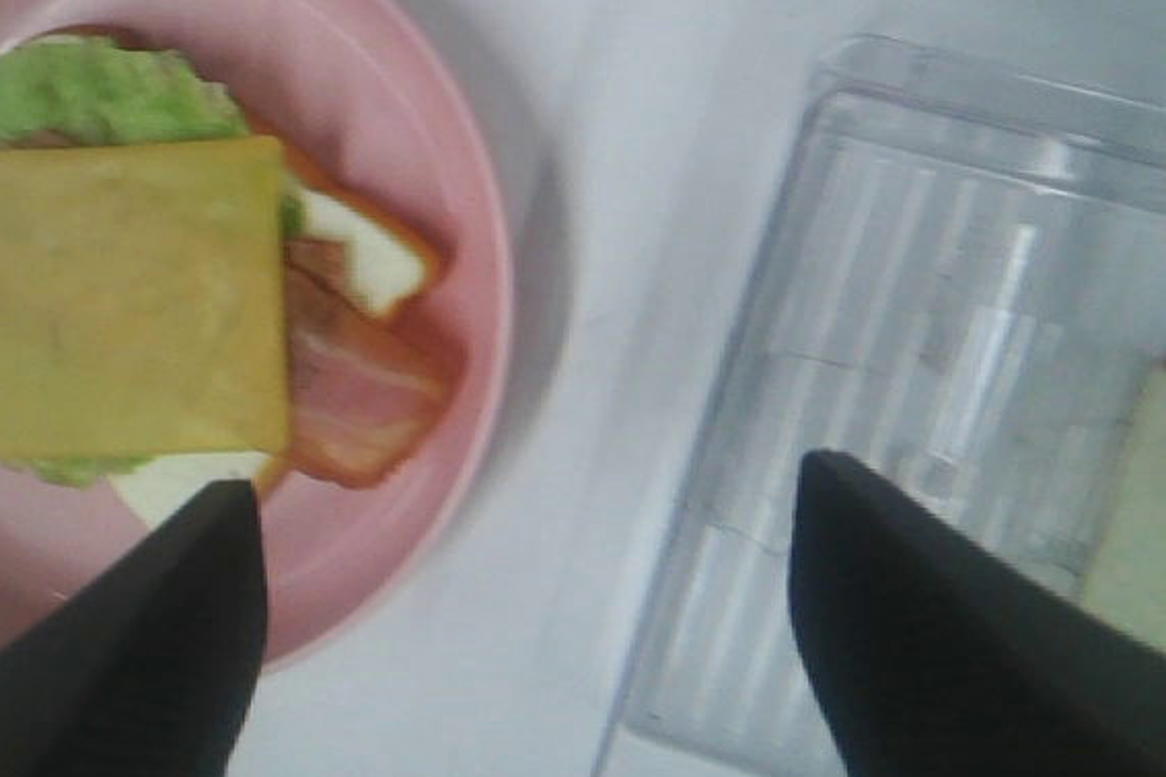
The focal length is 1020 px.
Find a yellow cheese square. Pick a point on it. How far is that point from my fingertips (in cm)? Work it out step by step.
Where the fingertips would meet: at (508, 539), depth ≈ 12.0 cm
Yellow cheese square: at (122, 264), depth ≈ 25.7 cm
Ahead = object depth − fingertip depth = 25.7 − 12.0 = 13.7 cm
Right of the fingertips ≈ -9.6 cm
Down from the fingertips ≈ -3.3 cm
Distance = √(ahead² + right² + down²) = √(13.7² + (-9.6)² + (-3.3)²) = 17.1 cm
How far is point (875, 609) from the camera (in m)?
0.096
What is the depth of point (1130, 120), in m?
0.257
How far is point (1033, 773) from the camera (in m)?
0.070
